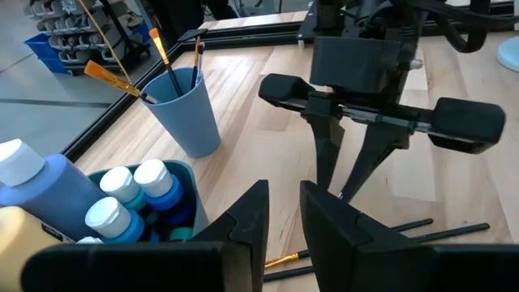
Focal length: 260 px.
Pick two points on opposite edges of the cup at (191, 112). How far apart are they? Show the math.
Real span ≈ 12.2 cm
Edge pixels: (160, 75), (218, 144)
Span in the image = √((218 - 160)² + (144 - 75)²) = 90 px
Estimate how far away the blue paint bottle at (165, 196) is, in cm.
21.9
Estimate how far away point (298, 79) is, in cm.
23.7
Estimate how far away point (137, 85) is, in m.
0.55
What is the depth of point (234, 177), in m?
0.34
